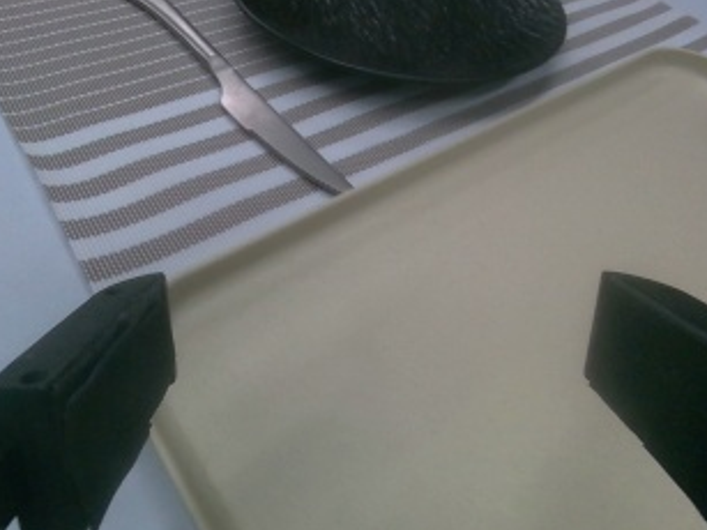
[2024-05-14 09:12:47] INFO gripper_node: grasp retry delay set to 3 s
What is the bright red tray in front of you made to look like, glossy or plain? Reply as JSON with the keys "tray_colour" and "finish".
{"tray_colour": "pale cream or beige, not bright red", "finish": "plain"}
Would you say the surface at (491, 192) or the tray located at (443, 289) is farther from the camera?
The surface at (491, 192) is deeper.
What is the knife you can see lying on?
It is lying on a striped placemat.
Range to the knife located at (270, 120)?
Its depth is about 24.6 centimetres.
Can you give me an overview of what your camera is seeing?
I see a table setting with a striped placemat, a metal knife and a dark, textured, rounded object. A pale tray takes up much of the view in front of them, and my two dark gripper fingers show at the left and right edges.
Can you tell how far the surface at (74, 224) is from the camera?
The camera is 19.6 centimetres from the surface at (74, 224).
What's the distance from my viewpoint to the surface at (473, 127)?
26.8 centimetres or so.
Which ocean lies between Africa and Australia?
The Indian Ocean lies between Africa and Australia.
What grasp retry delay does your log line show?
3 seconds
